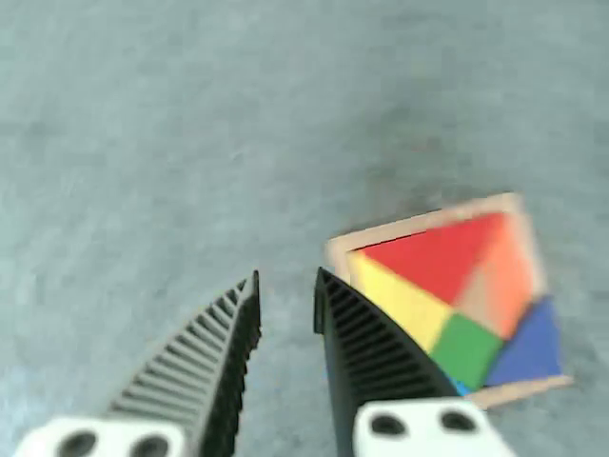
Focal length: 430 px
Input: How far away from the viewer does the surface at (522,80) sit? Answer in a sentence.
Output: The surface at (522,80) appears at a camera distance of 0.278 m.
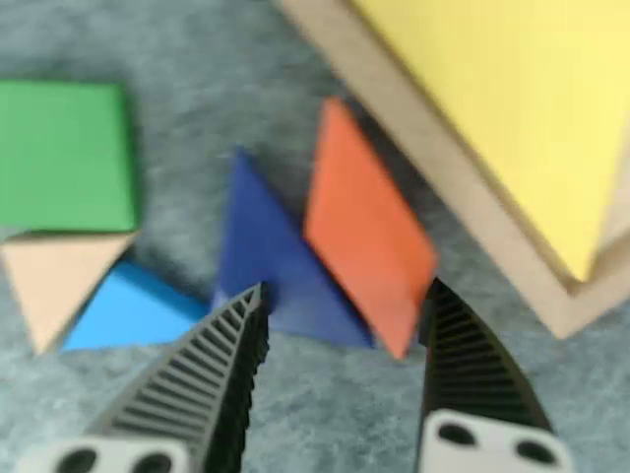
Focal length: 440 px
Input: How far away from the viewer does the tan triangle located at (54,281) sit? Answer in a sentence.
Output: The tan triangle located at (54,281) appears at a camera distance of 0.115 m.
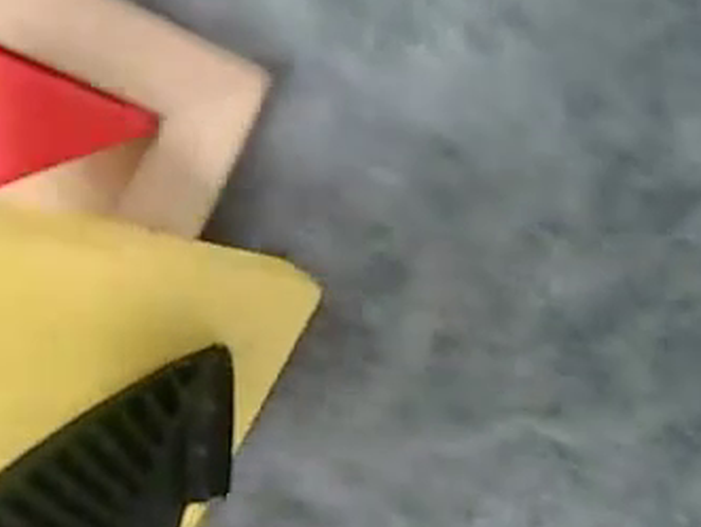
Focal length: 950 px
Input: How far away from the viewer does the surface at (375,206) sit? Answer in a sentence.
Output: The surface at (375,206) appears at a camera distance of 0.129 m.
